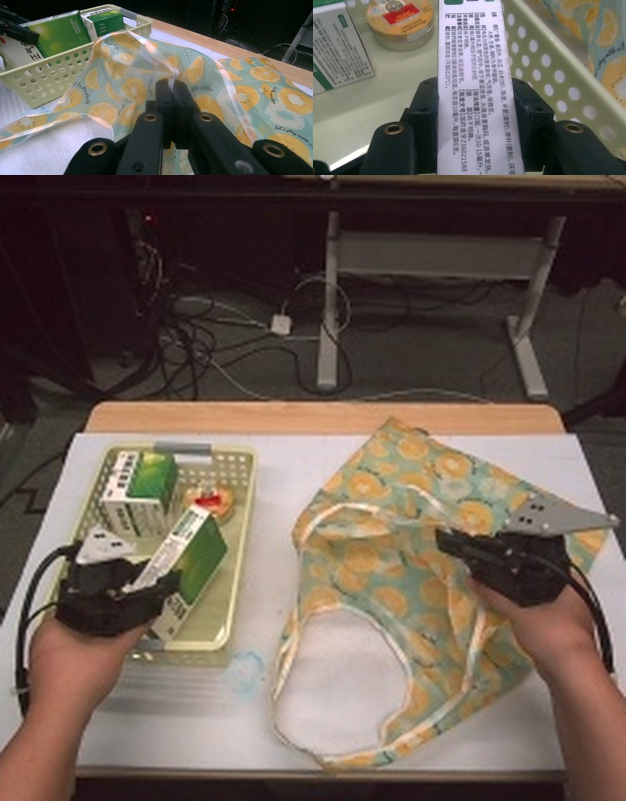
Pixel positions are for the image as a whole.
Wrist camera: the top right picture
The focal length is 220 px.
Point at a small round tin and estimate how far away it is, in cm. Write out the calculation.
Location: (398, 19)
Edges: (367, 21), (432, 21)
Size in pixels = 432 - 367 = 65 px
Real size ≈ 6.6 cm
Distance = focal length · real size / size in pixels = 220 · 6.6 / 65 = 22.3 cm
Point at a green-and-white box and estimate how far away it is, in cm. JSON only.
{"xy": [476, 114], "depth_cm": 7.2}
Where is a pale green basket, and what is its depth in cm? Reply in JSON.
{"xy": [569, 84], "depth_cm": 14.0}
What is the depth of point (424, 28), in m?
0.22
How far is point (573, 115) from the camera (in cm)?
14.5
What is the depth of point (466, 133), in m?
0.07
